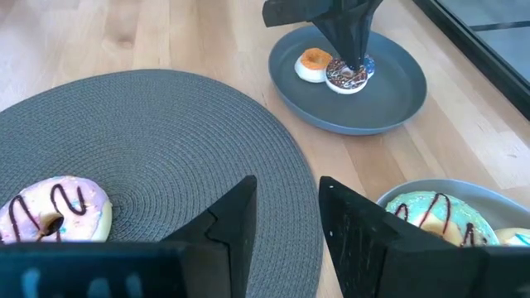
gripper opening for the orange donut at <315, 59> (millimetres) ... 33
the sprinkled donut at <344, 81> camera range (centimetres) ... 31.5
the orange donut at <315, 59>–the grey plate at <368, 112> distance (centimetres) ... 9.2
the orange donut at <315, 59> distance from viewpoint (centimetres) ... 33.2
